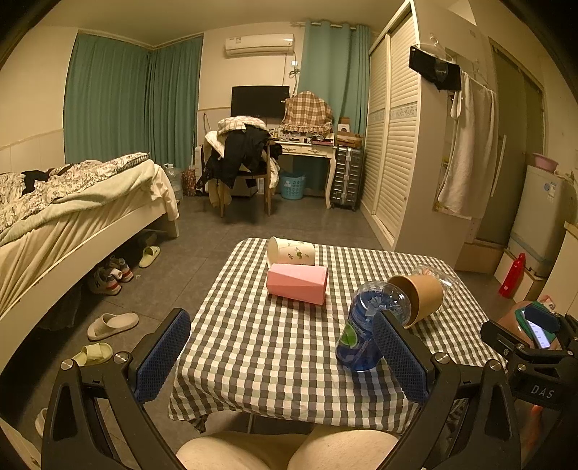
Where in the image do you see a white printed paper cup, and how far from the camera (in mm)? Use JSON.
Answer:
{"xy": [290, 251], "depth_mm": 411}

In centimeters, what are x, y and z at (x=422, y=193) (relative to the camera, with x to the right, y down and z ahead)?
(88.9, -33.7, 116.5)

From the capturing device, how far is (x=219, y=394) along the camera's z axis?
0.219m

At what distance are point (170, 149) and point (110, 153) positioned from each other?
38.87 inches

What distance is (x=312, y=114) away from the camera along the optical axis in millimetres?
2248

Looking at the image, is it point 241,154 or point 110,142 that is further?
point 110,142

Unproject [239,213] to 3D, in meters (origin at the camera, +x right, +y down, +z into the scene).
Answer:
(-0.414, -0.338, 2.164)

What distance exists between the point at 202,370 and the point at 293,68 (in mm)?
3037

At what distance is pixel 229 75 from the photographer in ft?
7.316

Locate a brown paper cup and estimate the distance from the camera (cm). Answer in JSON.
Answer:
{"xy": [420, 295], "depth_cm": 27.6}

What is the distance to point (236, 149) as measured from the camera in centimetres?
152.1

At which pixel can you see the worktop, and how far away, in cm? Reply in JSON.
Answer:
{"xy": [289, 354], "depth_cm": 27.0}

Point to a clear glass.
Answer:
[441, 276]

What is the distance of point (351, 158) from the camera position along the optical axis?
2156 millimetres

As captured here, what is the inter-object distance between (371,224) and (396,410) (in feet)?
6.655

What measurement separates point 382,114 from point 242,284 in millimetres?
2179

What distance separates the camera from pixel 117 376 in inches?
2.00

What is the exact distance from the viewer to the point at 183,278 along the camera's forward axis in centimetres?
121.4

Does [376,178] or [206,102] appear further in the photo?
[206,102]

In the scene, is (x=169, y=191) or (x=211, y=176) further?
(x=211, y=176)

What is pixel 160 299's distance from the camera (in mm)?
1029

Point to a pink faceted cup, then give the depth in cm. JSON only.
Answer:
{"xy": [297, 282], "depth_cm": 34.2}

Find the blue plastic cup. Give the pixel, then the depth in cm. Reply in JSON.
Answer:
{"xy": [361, 327], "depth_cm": 21.5}
